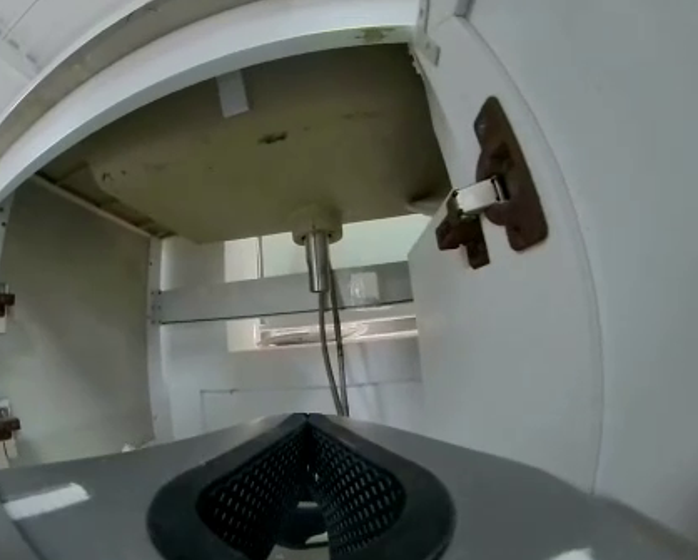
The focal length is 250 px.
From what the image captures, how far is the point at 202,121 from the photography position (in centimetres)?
17.9

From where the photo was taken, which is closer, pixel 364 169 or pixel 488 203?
pixel 488 203

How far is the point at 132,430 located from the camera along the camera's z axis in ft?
1.256

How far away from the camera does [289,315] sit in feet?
1.733

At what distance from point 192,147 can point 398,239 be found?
430mm

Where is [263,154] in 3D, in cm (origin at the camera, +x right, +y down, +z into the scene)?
(-8.5, -13.0, 23.4)

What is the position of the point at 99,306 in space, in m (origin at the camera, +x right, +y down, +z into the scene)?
(-0.505, 0.054, 0.365)

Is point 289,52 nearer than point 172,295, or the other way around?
point 289,52

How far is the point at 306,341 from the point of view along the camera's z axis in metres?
0.535

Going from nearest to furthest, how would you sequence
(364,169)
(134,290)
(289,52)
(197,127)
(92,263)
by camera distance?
(289,52)
(197,127)
(364,169)
(92,263)
(134,290)

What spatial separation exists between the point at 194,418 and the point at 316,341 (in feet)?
1.238

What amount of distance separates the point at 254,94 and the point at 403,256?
1.397 ft

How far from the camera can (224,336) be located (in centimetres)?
53.9

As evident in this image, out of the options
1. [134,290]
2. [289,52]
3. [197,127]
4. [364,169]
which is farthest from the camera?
[134,290]

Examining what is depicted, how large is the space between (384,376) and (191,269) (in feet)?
1.757

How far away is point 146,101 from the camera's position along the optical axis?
13.4 cm

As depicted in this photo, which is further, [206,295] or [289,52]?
[206,295]

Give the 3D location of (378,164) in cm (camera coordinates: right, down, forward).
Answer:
(3.5, -13.1, 27.6)

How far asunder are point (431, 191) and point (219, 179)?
27.6 cm

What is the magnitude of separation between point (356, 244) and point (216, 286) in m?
0.330

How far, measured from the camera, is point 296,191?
0.999 ft

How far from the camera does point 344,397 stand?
445 millimetres

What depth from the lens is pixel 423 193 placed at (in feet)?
1.123
